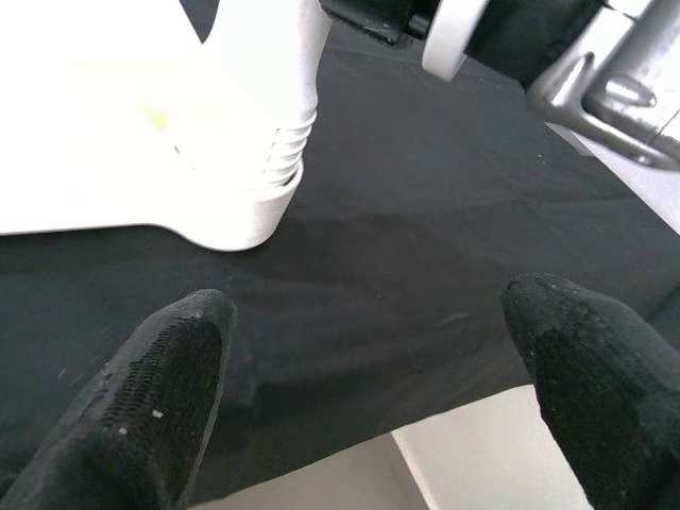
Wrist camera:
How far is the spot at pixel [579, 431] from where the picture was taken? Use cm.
about 7.2 cm

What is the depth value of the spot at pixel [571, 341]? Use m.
about 0.074 m

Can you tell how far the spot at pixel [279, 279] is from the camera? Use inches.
about 8.8 in

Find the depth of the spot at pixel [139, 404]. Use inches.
about 2.5 in

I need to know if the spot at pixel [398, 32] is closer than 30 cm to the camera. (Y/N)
Y

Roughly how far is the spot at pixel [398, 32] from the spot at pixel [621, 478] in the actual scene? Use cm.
about 11.5 cm

